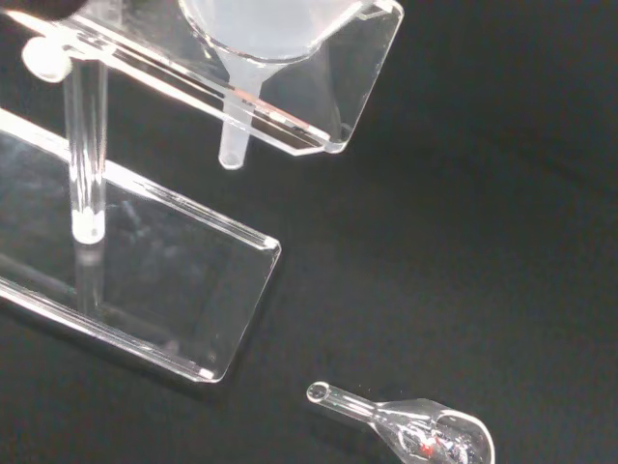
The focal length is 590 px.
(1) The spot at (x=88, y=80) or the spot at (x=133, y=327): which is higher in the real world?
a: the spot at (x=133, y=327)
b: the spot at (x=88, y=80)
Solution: b: the spot at (x=88, y=80)
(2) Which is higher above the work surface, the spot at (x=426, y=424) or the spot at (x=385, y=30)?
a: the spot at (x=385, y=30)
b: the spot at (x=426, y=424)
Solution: a: the spot at (x=385, y=30)
